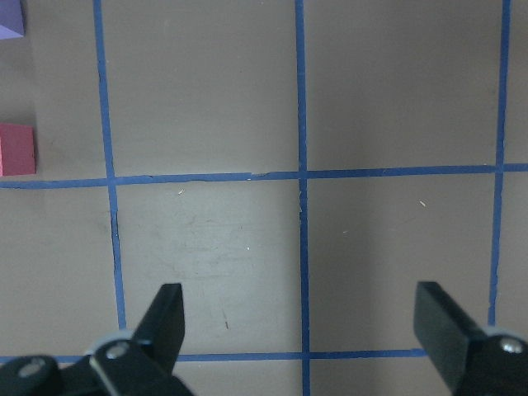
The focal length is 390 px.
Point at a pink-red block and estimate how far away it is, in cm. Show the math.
Pixel: (17, 150)
Endpoints: (17, 124), (17, 174)
Span in pixels = 174 - 124 = 50 px
True span ≈ 5.9 cm
Depth = focal length · true span / span in pixels = 390 · 5.9 / 50 = 46.0 cm
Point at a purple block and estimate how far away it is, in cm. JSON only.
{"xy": [11, 22], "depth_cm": 44.3}
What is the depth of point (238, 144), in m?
0.477
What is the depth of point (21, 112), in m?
0.477
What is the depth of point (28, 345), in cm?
51.6
